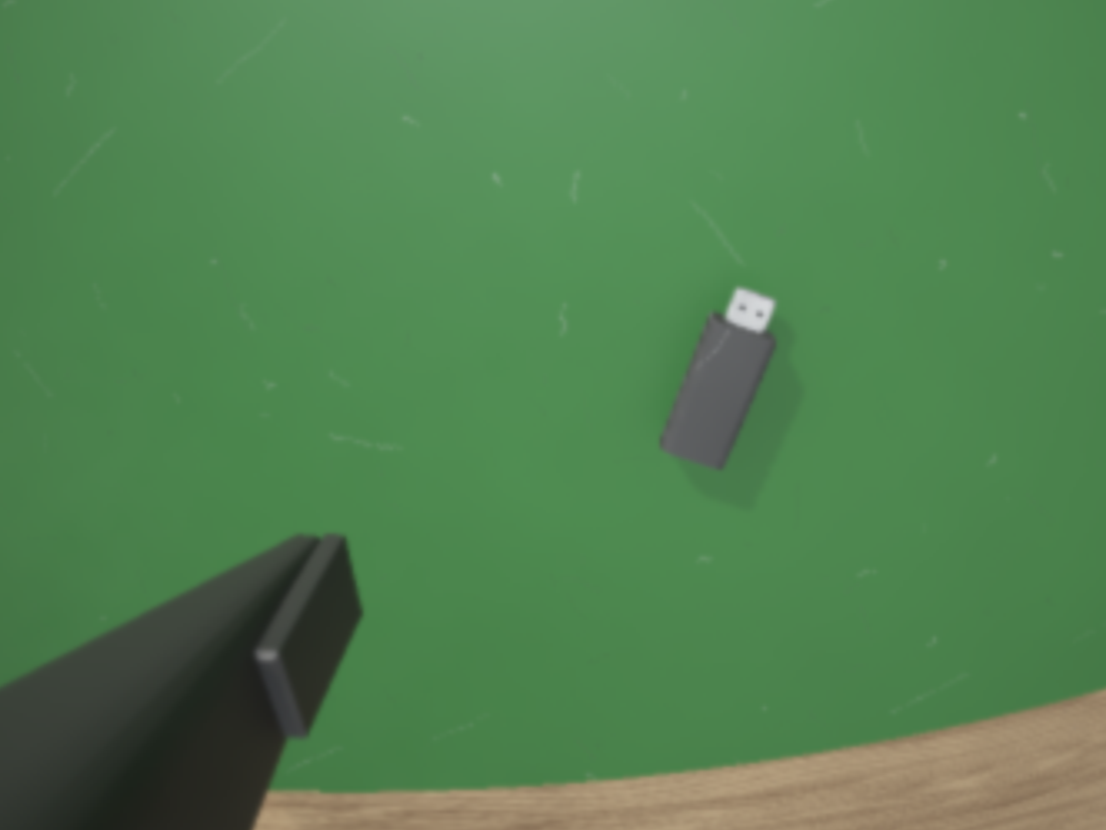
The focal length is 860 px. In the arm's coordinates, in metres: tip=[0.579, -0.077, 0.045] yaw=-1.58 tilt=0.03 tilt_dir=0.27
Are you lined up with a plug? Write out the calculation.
Plug: pixel (721, 381)
Going straight down, the gripper lands at: (718, 323)
Error right in the image ≈ 0.000 m
Error up in the image ≈ -0.012 m
Image right, in the arm's axes = (cos(yaw), sin(yaw)) = (cos(-1.58), sin(-1.58)) = (-0.009, -1.000)
Image up, in the arm's axes = (-sin(yaw), cos(yaw)) = (1.000, -0.009)
Move = error right · image right + error up · image up = 0.000 · (-0.009, -1.000) + (-0.012) · (1.000, -0.009) = (-0.012, 0.000) m
Goal = tip + move = (0.579, -0.077) + (-0.012, 0.000) = (0.567, -0.077) m
Length of the move = √((-0.012)² + 0.000²) = 0.012 m
Lined up (within 0.02 m)? 0.012 < 0.02, so yes
